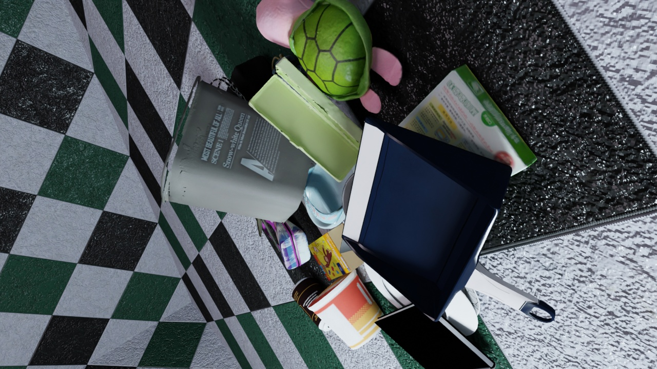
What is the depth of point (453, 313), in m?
0.754
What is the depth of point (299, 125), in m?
0.651
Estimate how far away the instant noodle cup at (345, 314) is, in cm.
96.2
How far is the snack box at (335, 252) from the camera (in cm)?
97.5
